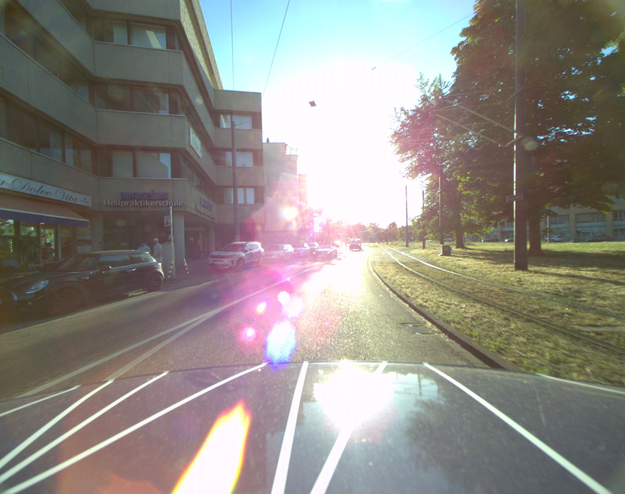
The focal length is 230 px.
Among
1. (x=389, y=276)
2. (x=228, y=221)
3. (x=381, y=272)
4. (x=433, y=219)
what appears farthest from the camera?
(x=433, y=219)

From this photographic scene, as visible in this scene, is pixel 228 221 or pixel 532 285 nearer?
pixel 532 285

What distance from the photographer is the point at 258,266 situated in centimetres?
1543

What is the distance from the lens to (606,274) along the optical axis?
7987mm

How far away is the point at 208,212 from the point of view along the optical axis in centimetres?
1902

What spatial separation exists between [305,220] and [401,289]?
6362cm

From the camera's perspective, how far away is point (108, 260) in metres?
6.54

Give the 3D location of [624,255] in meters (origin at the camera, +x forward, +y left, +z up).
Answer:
(11.85, -15.26, -0.39)

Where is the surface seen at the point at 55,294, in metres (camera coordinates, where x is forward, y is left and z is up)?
(5.15, 5.87, -1.07)

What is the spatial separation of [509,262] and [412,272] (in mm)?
4667

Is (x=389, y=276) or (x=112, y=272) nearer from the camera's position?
(x=112, y=272)

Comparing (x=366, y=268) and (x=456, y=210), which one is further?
(x=456, y=210)

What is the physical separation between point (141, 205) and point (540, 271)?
2006cm

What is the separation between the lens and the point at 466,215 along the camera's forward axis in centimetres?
2528

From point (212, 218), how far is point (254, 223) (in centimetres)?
471

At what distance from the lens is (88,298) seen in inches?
234

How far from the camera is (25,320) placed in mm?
4785

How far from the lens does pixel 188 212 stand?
1445 centimetres

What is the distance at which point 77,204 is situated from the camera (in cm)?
1144

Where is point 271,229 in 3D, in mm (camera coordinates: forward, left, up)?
(39268, 7090, 2977)

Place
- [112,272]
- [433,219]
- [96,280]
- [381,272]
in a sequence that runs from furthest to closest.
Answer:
[433,219] > [381,272] > [112,272] > [96,280]

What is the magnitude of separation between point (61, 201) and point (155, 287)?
7799 mm

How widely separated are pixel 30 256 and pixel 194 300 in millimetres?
6521
